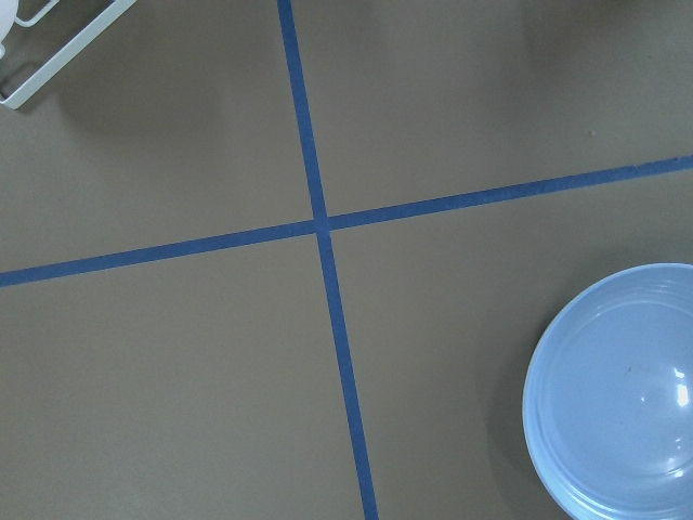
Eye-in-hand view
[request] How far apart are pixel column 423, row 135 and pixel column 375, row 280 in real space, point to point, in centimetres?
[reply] About 11.1 cm
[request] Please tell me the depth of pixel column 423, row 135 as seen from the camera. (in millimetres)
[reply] About 367 mm
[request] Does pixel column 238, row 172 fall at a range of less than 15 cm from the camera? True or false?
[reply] False
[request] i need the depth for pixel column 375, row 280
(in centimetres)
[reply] About 36.8 cm
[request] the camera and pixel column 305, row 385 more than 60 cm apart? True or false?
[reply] False
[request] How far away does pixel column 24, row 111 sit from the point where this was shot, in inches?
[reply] About 14.2 in
